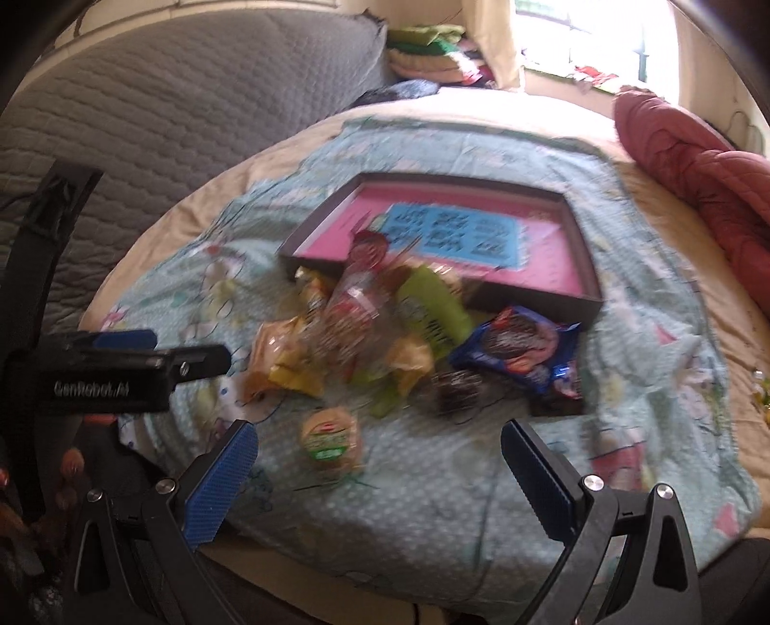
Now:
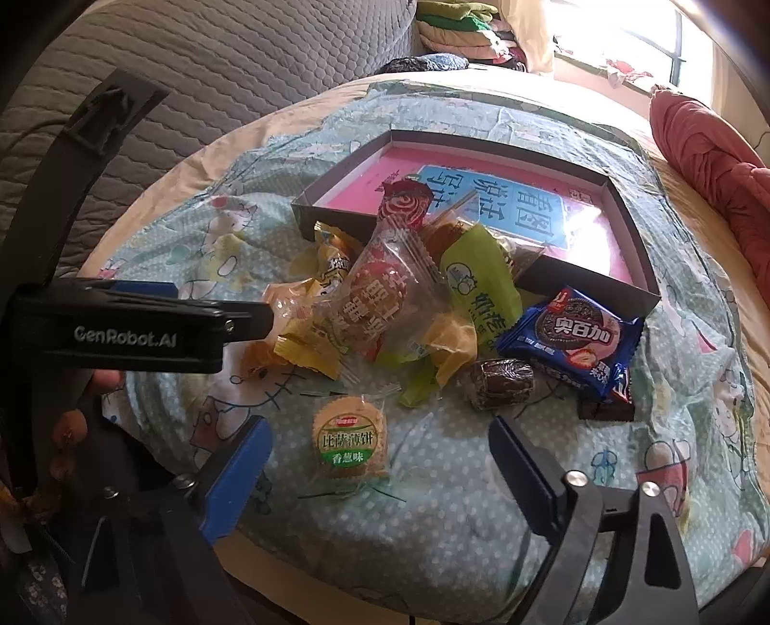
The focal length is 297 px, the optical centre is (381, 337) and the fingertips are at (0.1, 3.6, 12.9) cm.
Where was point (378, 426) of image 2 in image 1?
[352, 429]
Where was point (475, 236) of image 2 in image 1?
[421, 274]
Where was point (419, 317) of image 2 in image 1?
[382, 342]
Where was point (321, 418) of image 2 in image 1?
[308, 426]
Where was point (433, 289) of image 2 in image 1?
[391, 320]
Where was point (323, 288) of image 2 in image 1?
[306, 325]
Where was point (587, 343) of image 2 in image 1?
[524, 352]
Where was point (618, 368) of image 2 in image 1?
[557, 369]
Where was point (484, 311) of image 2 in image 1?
[437, 333]
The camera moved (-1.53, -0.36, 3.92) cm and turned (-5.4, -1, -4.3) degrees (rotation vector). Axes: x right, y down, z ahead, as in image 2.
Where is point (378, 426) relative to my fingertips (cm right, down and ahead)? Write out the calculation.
Same point in image 1: (352, 429)
Lens distortion: small
Corrected for the turn = (352, 429) rotated by (5.4, 1, 4.3) degrees = (352, 397)
Disparity in y = 397 - 426 = -29 px
Pixels from centre = 397 - 337 = 60 px
Depth = (focal length * move down - pixels from centre * move ahead) / disparity = (297 * (-0.36) - 60 * 3.92) / (-29) = (-106.92 - 235.2) / (-29) = -342.12 / (-29) = 11.8 cm
Right of the camera ~ -0.1 cm
Down from the camera ~ 3.7 cm
Offset = (right, down, depth) - fingertips = (-0.1, 3.7, 11.8) - (0.1, 3.6, 12.9) = (-0.2, 0.1, -1.1) cm
Between the fingers? yes
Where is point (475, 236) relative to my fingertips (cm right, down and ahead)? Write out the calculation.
Same point in image 1: (421, 274)
Lens distortion: too large to triangulate
Depth by eye ~ 14.5 cm
Right of the camera ~ 5.0 cm
Down from the camera ~ -5.3 cm
Offset = (right, down, depth) - fingertips = (5.0, -5.3, 14.5) - (0.1, 3.6, 12.9) = (4.9, -8.9, 1.6) cm
Between the fingers? no
